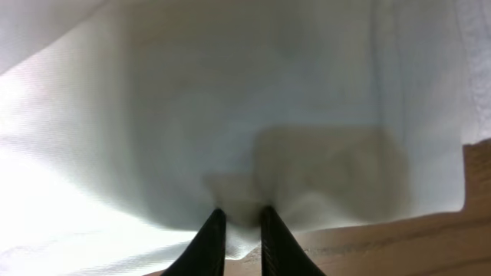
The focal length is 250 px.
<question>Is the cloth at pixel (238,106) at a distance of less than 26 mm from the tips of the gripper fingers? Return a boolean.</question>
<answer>false</answer>
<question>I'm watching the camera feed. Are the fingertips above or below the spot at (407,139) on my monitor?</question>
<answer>below</answer>
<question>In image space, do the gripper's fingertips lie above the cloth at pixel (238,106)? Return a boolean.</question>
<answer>false</answer>
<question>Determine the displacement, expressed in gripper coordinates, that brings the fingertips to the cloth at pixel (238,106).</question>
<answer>2 mm to the left; 46 mm up; 8 mm forward</answer>
